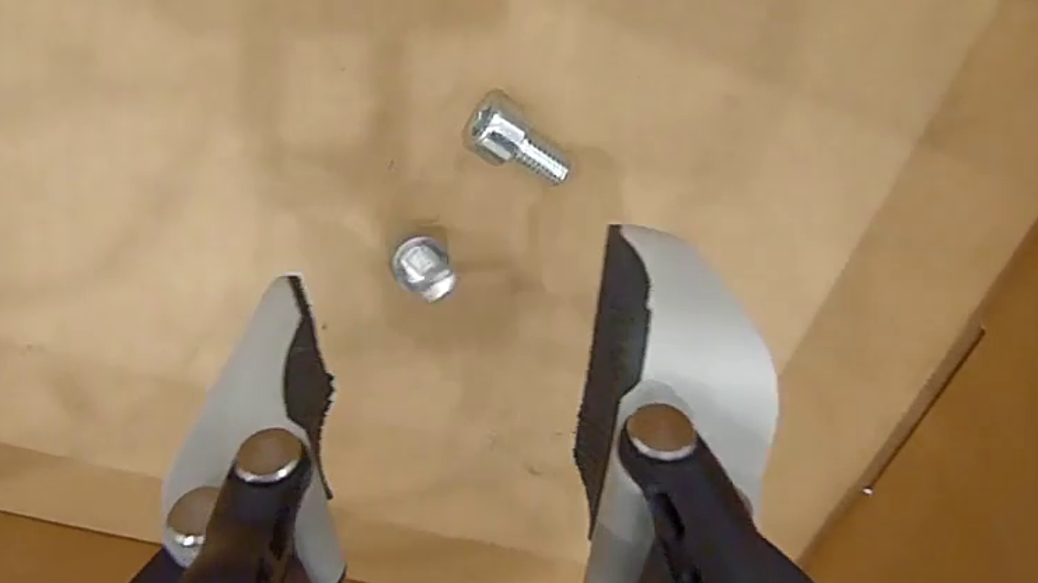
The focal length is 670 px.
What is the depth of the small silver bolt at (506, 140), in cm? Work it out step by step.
True size ≈ 2.0 cm
Edge pixels: (475, 109), (548, 181)
Size in pixels = √((548 − 475)² + (181 − 109)²) = 103 px
Depth = focal length × true size ÷ size in pixels = 670 × 2.0 ÷ 103 = 13.0 cm
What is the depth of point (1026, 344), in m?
0.147
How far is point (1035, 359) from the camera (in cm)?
14.4
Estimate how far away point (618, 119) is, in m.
0.138
